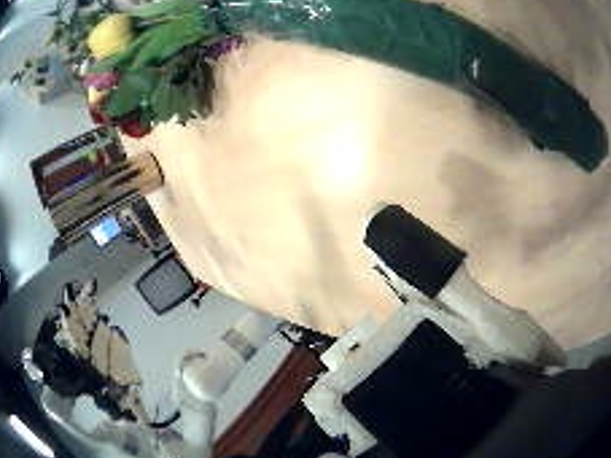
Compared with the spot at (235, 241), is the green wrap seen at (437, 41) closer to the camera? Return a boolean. True
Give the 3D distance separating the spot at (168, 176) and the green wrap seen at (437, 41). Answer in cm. About 50.0 centimeters.
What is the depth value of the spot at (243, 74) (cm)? About 15.4 centimeters.
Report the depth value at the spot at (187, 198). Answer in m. About 0.386 meters.
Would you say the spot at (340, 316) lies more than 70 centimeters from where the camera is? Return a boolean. False
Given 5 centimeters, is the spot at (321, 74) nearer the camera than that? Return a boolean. False
